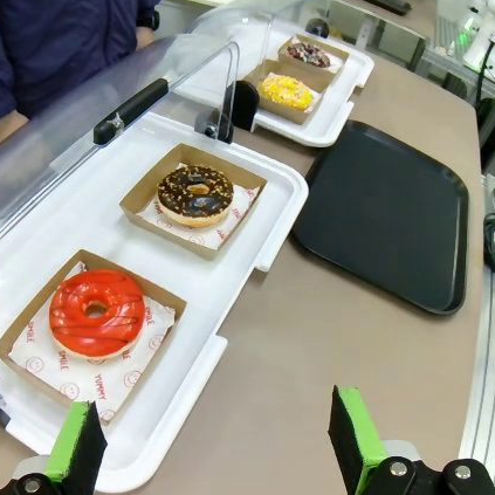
the donut at pixel column 96, row 309 width, estimated (cm) = 9.0
the black tray distance to camera (cm) = 56.4
distance the black tray at pixel column 383, row 215 to the donut at pixel column 96, row 309 (cm) = 41.9
